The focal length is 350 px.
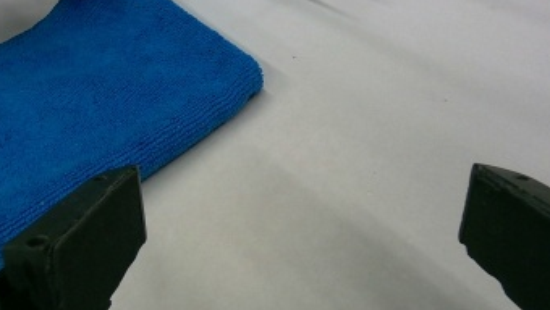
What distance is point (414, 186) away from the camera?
0.14 metres

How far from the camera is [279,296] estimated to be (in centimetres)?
13.1

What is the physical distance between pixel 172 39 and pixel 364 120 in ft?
0.39

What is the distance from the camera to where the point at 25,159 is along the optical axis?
172mm

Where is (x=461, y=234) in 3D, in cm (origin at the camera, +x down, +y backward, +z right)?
(2.1, -9.2, 4.9)

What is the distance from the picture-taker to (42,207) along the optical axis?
0.495 ft

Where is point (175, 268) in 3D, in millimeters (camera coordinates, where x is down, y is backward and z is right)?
(46, -142, -40)

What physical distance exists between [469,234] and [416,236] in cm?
4.7

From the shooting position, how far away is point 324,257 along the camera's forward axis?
13.6 centimetres

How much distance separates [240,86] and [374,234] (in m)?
0.10

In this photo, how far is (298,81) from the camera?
18.5cm

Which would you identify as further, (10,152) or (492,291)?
(10,152)

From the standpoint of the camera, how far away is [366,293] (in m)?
0.13

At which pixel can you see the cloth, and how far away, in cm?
(81, 107), 18.5 cm

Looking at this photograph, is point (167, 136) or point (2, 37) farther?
point (2, 37)

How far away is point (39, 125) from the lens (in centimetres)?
18.3

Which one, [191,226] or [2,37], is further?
[2,37]

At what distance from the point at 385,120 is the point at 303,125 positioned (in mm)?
38
